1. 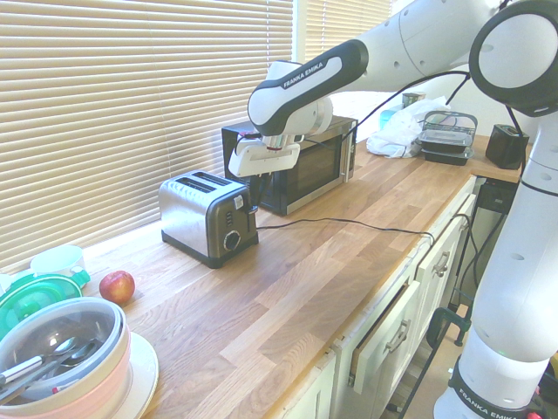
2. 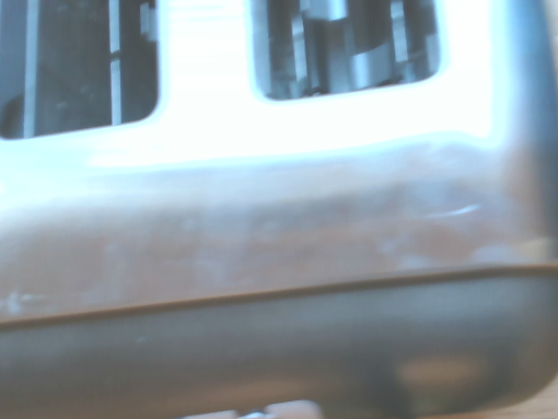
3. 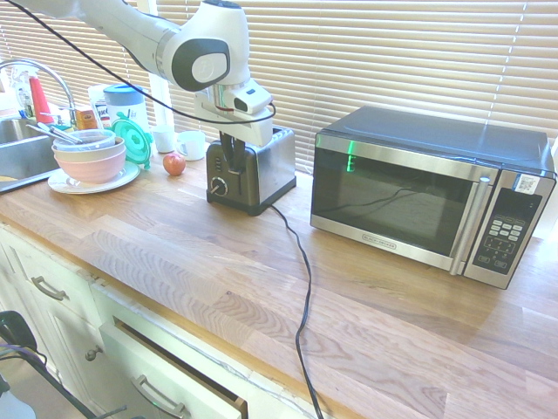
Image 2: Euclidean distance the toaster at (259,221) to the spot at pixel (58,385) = 5.2 cm
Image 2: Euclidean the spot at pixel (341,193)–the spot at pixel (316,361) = 3.2 cm
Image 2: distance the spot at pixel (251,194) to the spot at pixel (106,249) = 3.0 cm
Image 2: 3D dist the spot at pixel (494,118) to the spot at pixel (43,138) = 9.0 cm
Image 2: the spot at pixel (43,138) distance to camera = 13.8 cm
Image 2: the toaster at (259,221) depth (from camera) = 12.5 cm
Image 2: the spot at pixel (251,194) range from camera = 12.6 cm
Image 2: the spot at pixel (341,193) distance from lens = 12.4 cm
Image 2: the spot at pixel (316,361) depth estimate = 12.5 cm
